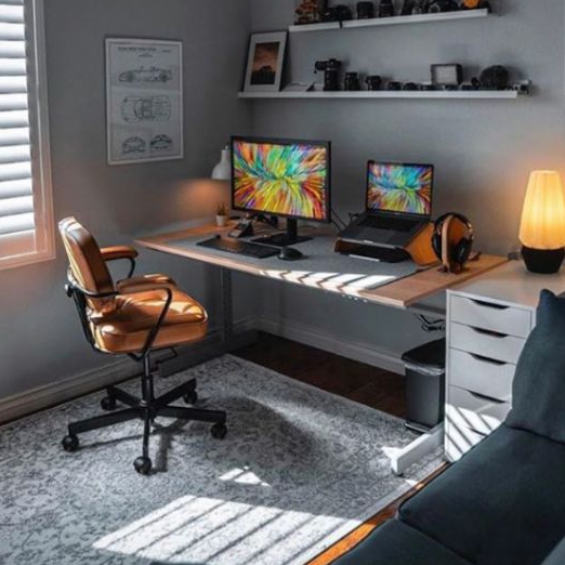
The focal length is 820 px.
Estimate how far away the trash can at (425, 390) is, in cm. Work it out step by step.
Edges: (423, 343), (423, 431)
Actual size parallel to the image plane ≈ 36.9 cm
Size in pixels = 431 − 343 = 88 px
Distance = focal length × actual size ÷ size in pixels = 820 × 36.9 ÷ 88 = 343.8 cm
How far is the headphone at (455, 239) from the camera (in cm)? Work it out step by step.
Edges: (452, 212), (452, 273)
Actual size parallel to the image plane ≈ 24.4 cm
Size in pixels = 273 − 212 = 61 px
Distance = focal length × actual size ÷ size in pixels = 820 × 24.4 ÷ 61 = 328.0 cm
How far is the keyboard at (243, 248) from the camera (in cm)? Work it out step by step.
Edges: (200, 241), (279, 252)
Actual size parallel to the image plane ≈ 37.3 cm
Size in pixels = √((279 − 200)² + (252 − 241)²) = 80 px
Distance = focal length × actual size ÷ size in pixels = 820 × 37.3 ÷ 80 = 382.3 cm
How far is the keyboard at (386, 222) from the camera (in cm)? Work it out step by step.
Edges: (356, 217), (414, 225)
Actual size parallel to the image plane ≈ 26.4 cm
Size in pixels = √((414 − 356)² + (225 − 217)²) = 59 px
Distance = focal length × actual size ÷ size in pixels = 820 × 26.4 ÷ 59 = 366.9 cm
